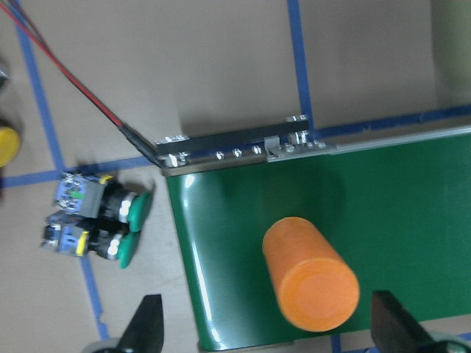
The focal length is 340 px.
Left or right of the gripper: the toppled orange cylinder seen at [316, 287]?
right
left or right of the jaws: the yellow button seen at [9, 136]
left
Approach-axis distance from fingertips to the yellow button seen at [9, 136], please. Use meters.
0.15 meters
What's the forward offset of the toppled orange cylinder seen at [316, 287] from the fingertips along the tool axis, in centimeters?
4 centimeters
